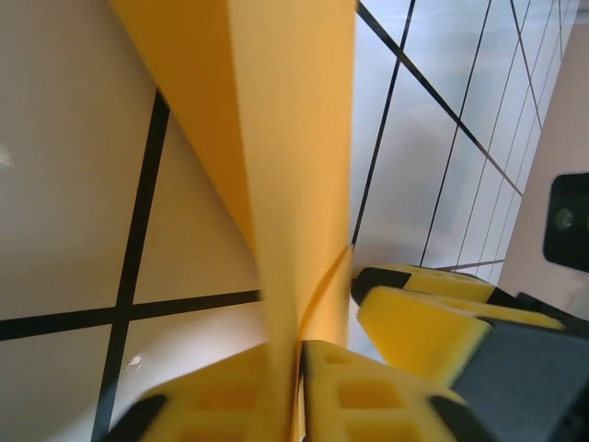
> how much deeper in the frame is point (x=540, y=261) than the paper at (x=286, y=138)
approx. 18.5 inches
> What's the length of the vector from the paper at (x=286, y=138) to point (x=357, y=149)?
approx. 1.9 inches
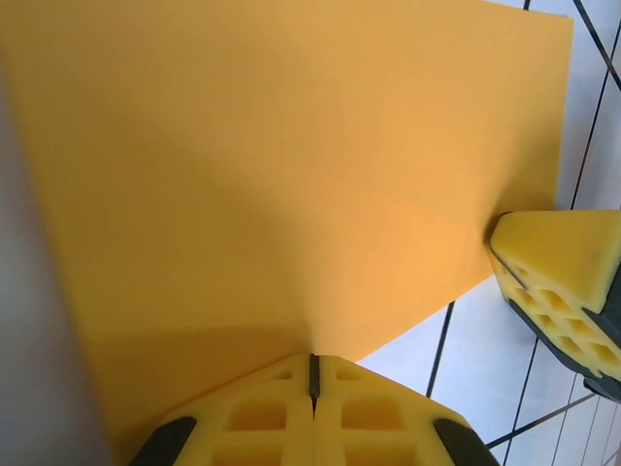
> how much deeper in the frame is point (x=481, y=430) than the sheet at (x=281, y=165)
approx. 3.8 inches
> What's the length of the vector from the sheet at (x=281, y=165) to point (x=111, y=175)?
approx. 1.3 inches
